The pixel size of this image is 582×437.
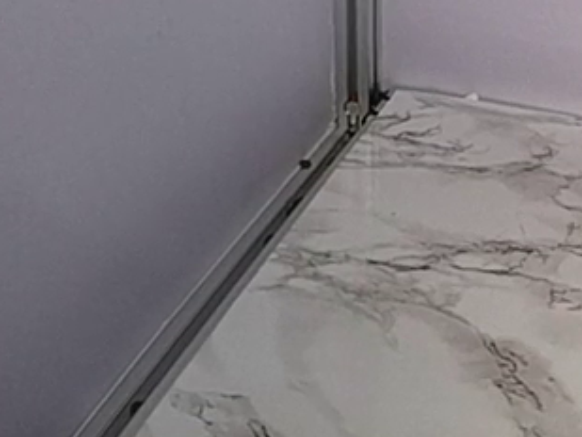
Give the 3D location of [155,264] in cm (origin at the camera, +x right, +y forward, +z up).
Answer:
(-7.0, 32.4, -2.4)

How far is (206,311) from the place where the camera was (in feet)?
0.996

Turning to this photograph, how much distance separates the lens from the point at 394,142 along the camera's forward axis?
1.349 feet

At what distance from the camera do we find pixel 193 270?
359mm

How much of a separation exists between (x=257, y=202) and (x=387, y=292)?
0.495 feet

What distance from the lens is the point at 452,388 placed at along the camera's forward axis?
0.788 ft

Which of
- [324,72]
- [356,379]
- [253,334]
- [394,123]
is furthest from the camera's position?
[324,72]

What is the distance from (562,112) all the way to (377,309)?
0.945 ft

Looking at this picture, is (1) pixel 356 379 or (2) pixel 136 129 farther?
(2) pixel 136 129

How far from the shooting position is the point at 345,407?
0.784ft

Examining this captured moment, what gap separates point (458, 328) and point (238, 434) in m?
0.105

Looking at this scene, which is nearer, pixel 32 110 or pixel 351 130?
pixel 32 110

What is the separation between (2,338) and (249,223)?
199 millimetres

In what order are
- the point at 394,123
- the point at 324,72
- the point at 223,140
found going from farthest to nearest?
the point at 324,72 → the point at 394,123 → the point at 223,140

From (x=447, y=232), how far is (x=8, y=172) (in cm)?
21.5

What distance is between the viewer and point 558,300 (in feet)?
0.904

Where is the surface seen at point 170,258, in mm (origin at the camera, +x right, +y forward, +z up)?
(-64, 336, -22)

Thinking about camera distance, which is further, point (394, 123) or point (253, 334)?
point (394, 123)

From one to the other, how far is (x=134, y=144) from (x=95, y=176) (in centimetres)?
2.9

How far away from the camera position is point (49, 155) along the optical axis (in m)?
0.244

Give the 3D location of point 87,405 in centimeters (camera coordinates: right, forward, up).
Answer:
(-9.7, 28.2, -8.8)

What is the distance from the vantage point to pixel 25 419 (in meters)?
0.248

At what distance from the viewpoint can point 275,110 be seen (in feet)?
1.370
